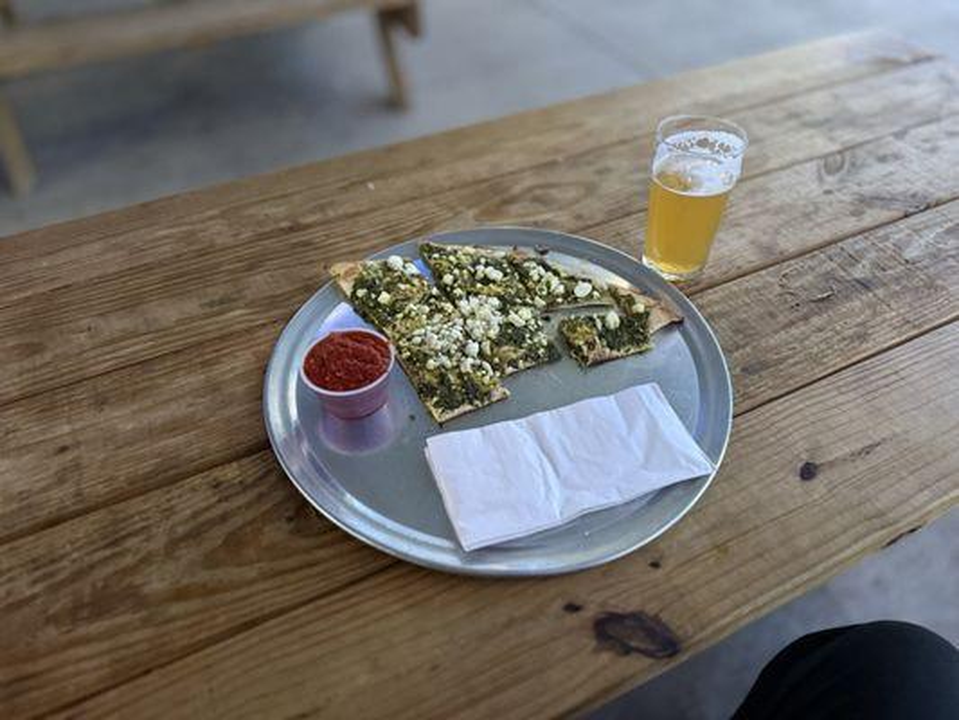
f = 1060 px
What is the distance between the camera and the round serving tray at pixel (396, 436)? 74.9 centimetres.
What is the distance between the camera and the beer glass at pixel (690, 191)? 84.2 centimetres.
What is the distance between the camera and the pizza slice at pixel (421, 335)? 81.1 centimetres.
